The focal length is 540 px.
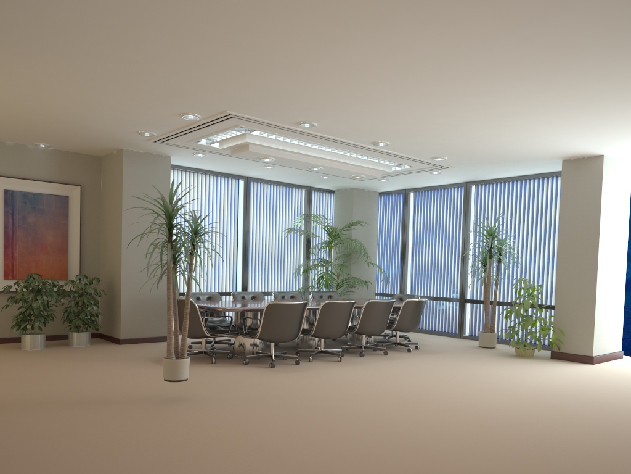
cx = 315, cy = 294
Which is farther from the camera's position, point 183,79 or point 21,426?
point 183,79

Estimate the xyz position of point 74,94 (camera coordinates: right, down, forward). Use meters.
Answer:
(-2.55, -2.12, 5.77)

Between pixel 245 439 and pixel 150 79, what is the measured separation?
3.53 meters

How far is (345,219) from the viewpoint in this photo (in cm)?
1187

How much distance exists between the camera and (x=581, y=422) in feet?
15.7

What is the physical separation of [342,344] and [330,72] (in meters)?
5.31

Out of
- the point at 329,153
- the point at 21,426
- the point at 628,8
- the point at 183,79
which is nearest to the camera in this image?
the point at 628,8

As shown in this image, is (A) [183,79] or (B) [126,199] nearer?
(A) [183,79]

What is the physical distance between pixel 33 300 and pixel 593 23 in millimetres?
7461

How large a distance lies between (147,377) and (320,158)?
4152 mm

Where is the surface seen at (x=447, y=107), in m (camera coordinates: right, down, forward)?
(1.41, -2.00, 5.80)

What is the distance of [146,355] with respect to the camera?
24.8 ft

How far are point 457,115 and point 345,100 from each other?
52.6 inches

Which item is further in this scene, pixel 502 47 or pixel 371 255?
pixel 371 255

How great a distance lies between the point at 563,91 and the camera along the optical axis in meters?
5.21

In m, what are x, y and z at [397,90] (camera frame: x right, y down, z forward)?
(0.80, -2.00, 5.32)

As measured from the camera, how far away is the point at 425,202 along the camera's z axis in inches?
452

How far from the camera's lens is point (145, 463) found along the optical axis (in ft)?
11.4

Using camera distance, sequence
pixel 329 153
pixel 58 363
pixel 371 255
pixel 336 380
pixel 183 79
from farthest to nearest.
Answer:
pixel 371 255 → pixel 329 153 → pixel 58 363 → pixel 336 380 → pixel 183 79

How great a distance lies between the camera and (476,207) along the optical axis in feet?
34.4

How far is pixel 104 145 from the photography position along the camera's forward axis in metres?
8.25

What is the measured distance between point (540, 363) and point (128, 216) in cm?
661

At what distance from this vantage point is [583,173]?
8.04 m
